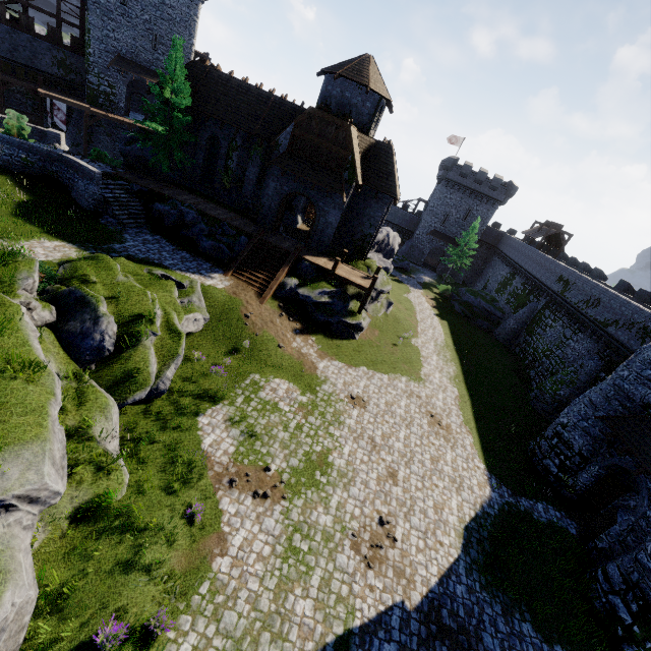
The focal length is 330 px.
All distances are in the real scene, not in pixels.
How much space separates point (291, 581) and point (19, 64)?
51.2m

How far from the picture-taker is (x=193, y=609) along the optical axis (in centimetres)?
866

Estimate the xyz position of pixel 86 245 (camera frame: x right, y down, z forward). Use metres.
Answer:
(-13.22, -4.43, 18.05)

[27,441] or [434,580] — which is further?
[434,580]

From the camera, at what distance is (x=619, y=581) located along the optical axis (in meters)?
13.6

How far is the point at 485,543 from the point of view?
14.1 metres

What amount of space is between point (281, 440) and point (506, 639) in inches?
414

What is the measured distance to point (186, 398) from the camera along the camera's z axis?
46.6ft

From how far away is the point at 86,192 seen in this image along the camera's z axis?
69.4 ft

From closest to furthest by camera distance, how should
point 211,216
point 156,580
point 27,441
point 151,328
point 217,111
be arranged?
point 27,441
point 156,580
point 151,328
point 211,216
point 217,111

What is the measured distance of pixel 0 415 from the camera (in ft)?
25.1

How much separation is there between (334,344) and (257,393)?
805cm

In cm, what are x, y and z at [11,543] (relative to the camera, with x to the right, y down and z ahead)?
(-674, 469, 699)

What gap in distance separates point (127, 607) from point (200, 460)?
4.52 meters

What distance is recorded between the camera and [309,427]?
15.6 m

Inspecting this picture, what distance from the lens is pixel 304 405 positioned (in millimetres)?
16766

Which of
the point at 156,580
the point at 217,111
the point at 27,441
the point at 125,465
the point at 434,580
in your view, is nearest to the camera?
the point at 27,441

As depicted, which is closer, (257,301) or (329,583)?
(329,583)

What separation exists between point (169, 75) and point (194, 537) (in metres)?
29.7

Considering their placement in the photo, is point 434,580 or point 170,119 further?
point 170,119

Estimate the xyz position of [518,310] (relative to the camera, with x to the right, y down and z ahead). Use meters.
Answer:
(23.84, -1.82, 40.25)

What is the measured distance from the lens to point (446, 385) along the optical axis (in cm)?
2425

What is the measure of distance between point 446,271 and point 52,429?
193 feet
